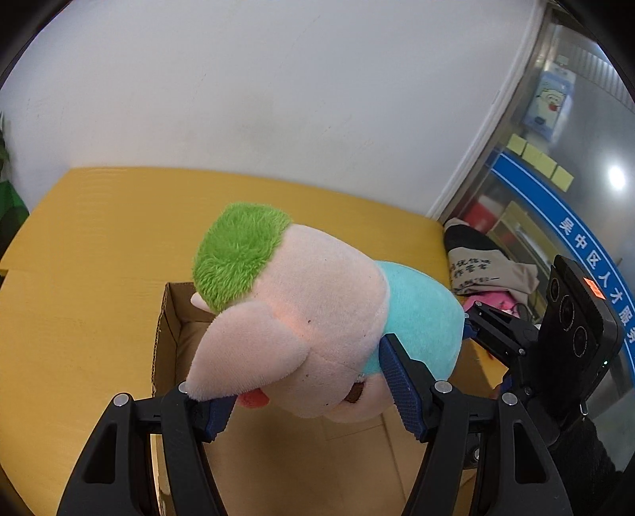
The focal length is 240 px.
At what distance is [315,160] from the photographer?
2.115 feet

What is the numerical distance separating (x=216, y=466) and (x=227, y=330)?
8.27 inches

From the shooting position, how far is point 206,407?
6.8cm

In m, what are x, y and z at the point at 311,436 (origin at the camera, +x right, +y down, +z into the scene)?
(-0.003, 0.187, 0.237)

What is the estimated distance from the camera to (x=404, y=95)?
1.726 feet

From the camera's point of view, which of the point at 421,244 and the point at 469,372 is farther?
the point at 421,244

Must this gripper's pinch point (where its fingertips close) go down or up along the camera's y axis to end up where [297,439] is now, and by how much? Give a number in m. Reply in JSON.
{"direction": "down", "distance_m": 0.152}

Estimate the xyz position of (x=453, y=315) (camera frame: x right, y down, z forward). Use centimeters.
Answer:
(8.8, 2.7, 13.6)

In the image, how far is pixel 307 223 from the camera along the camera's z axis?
1.802 ft

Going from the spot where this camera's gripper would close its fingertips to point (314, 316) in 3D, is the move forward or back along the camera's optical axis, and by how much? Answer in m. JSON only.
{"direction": "back", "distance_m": 0.033}

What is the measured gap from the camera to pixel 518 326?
16.2 centimetres

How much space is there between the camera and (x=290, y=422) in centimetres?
24.1

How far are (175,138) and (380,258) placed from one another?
0.593 m

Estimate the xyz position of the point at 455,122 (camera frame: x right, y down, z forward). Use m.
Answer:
(0.485, -0.523, 0.616)

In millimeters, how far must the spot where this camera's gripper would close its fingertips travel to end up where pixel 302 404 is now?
38

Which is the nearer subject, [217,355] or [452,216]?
[217,355]

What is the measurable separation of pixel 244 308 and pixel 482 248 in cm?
82.6

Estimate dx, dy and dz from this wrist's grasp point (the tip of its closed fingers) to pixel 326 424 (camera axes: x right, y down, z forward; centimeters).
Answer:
(1.5, 14.6, 12.3)

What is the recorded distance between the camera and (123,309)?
0.254 meters

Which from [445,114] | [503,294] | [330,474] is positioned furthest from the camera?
[445,114]

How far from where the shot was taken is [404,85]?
0.502 metres

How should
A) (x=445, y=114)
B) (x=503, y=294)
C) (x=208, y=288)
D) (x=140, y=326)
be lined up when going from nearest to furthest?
(x=208, y=288)
(x=140, y=326)
(x=503, y=294)
(x=445, y=114)

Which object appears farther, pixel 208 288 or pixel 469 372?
pixel 469 372

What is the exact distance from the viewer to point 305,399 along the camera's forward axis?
0.104 metres

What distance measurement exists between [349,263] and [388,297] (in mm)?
27

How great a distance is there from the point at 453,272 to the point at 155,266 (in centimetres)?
73.0

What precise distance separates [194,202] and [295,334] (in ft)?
1.555
